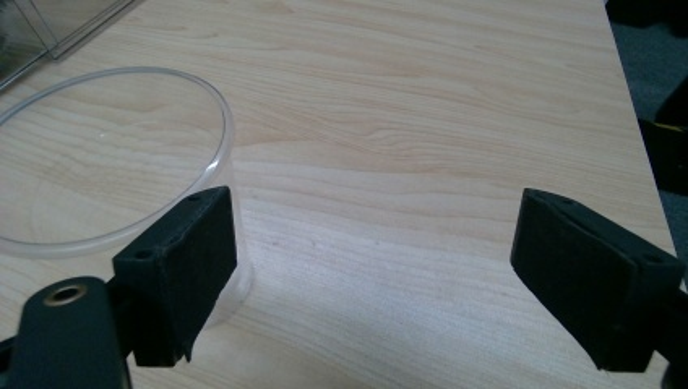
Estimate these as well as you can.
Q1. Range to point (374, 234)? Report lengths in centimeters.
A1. 19.2

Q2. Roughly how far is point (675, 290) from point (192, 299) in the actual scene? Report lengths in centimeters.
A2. 9.0

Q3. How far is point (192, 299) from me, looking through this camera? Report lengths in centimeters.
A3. 7.2

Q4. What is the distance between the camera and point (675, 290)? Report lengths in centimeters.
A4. 6.2

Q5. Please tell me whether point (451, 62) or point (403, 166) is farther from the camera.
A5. point (451, 62)

